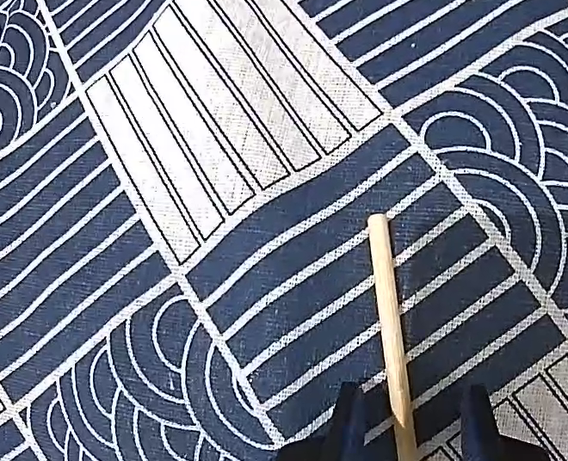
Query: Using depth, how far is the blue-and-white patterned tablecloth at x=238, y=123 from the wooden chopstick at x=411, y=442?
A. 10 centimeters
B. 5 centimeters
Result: A. 10 centimeters
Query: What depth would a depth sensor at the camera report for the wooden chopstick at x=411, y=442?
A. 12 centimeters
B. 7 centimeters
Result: A. 12 centimeters
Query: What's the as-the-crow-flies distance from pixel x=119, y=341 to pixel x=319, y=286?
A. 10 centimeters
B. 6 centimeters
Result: B. 6 centimeters
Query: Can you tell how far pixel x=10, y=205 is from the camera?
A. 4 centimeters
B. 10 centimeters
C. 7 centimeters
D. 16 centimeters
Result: D. 16 centimeters
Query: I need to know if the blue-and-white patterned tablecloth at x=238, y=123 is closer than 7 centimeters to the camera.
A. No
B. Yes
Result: A. No
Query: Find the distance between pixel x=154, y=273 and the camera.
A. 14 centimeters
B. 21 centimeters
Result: A. 14 centimeters
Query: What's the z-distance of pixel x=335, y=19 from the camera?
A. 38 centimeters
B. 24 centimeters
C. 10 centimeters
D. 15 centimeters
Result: D. 15 centimeters
